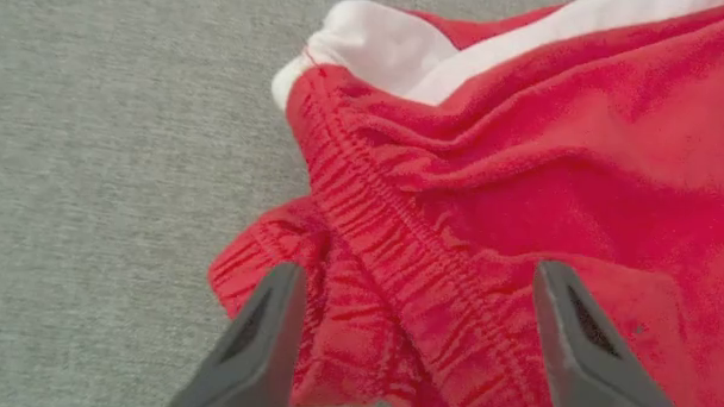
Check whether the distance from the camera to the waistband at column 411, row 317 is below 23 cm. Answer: Yes.
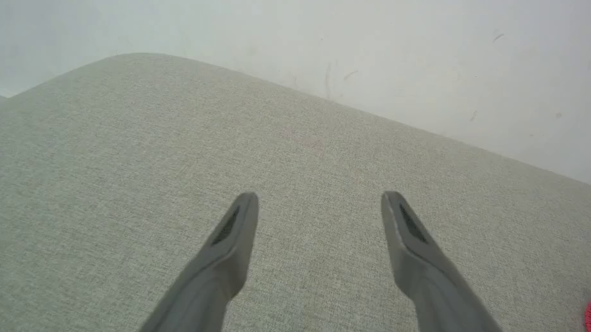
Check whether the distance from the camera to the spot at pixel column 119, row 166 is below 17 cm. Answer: No.
